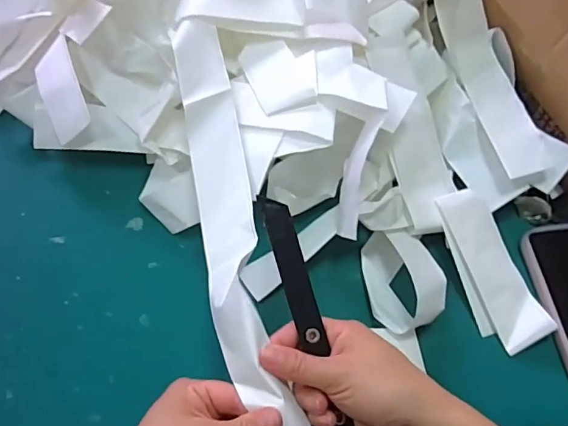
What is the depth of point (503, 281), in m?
0.425
